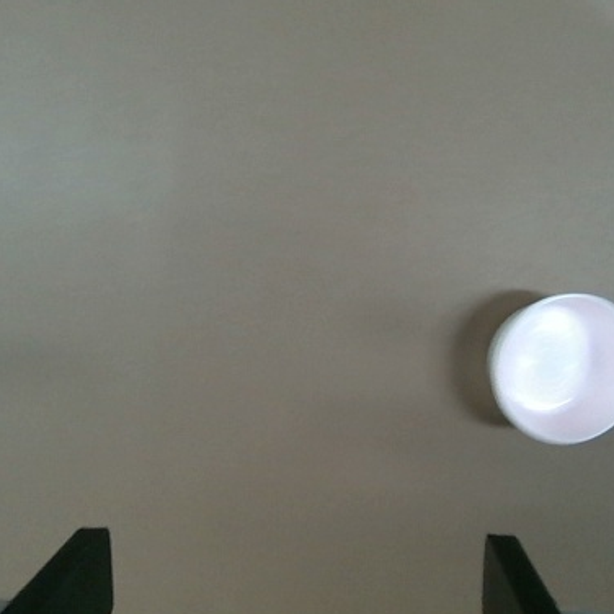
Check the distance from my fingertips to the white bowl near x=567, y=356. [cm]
42

